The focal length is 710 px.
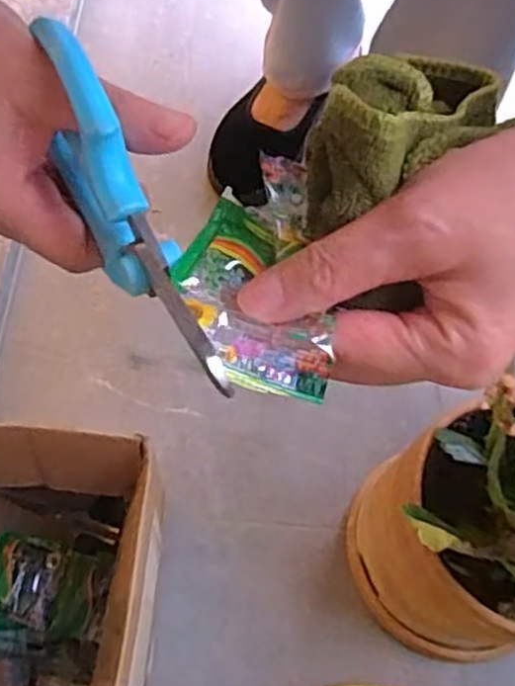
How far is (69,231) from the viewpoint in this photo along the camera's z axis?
0.838 ft

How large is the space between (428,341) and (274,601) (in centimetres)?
39.1

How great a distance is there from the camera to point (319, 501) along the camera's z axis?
1.914ft

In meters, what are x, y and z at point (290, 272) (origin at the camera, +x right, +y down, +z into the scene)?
(0.010, -0.023, 0.223)

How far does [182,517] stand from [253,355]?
0.381 metres

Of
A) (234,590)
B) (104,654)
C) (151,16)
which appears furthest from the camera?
(151,16)

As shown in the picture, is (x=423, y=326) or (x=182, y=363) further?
(x=182, y=363)

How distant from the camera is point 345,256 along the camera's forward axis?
0.699 feet

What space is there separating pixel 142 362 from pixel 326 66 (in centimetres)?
30.9

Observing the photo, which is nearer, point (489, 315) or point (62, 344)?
point (489, 315)

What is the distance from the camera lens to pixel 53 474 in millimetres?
484

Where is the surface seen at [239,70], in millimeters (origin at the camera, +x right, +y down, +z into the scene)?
(-21, -310, 778)

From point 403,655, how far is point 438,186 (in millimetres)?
433

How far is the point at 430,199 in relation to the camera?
0.207 m

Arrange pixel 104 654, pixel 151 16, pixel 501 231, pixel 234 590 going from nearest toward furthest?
pixel 501 231 < pixel 104 654 < pixel 234 590 < pixel 151 16

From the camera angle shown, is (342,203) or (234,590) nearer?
(342,203)

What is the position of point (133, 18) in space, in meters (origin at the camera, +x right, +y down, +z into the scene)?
(-0.146, -0.384, 0.792)

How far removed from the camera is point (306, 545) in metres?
0.569

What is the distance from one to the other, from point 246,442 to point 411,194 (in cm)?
41.7

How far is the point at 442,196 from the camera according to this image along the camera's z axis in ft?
0.676

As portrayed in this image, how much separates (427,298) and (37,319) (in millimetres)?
483

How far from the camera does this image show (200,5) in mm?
804

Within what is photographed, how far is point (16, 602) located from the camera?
501 millimetres
